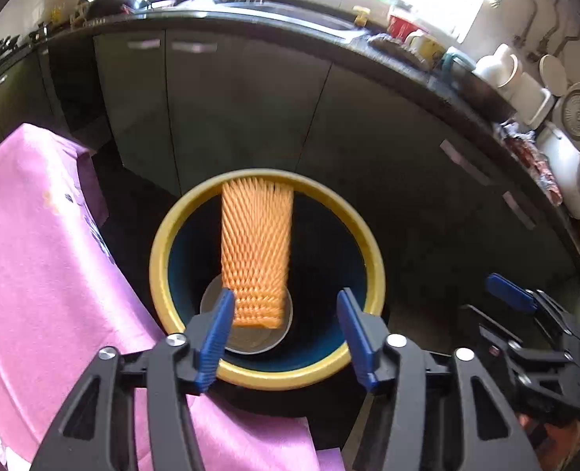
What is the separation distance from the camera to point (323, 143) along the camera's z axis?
470 mm

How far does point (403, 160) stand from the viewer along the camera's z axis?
1.371ft

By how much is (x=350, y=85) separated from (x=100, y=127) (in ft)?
4.737

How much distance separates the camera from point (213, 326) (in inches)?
3.47

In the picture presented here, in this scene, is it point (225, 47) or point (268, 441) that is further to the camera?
point (225, 47)

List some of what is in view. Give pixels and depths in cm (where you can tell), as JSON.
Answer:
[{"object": "bin", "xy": [162, 252], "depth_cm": 19.9}, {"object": "orange foam net", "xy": [257, 252]}, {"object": "tabletop", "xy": [31, 252]}]

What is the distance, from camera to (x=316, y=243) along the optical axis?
0.314 meters

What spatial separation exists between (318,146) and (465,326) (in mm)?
438

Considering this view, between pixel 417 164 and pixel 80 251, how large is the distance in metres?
0.515

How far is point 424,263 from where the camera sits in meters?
0.608

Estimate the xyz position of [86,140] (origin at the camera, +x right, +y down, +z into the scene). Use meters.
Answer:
(-1.191, -0.559, 0.963)

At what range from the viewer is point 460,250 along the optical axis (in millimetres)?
512

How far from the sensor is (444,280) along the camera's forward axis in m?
0.622

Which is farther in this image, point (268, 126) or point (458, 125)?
point (268, 126)

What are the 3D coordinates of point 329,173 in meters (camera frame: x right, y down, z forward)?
(0.089, -0.137, 0.523)

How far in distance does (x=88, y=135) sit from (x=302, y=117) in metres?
1.382

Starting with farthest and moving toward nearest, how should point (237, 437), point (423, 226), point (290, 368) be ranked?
1. point (423, 226)
2. point (290, 368)
3. point (237, 437)

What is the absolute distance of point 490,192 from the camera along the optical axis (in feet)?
1.184
